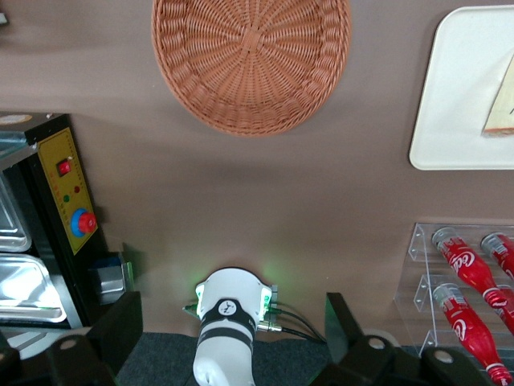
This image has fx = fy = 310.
- The reddish-brown wicker basket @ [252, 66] is the target. How far do I shift sideways and vertically to align?
- 0.3 centimeters to the right and 20.7 centimeters up in the tool frame.
- I need the approach-axis distance from the fingertips to the reddish-brown wicker basket.
- Roughly 38.9 centimeters ahead of the tips.
